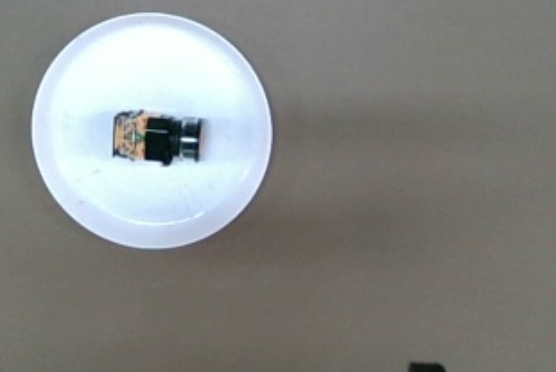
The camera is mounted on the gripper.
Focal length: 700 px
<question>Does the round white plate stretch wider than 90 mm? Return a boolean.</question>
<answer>true</answer>
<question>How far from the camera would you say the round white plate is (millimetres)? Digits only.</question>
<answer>535</answer>
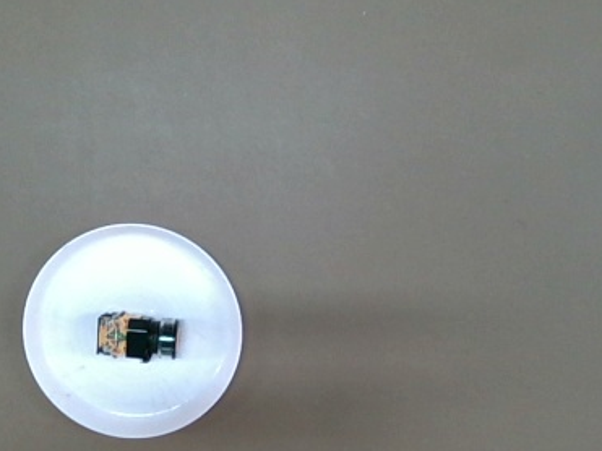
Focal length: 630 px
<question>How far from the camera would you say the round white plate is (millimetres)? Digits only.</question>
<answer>532</answer>
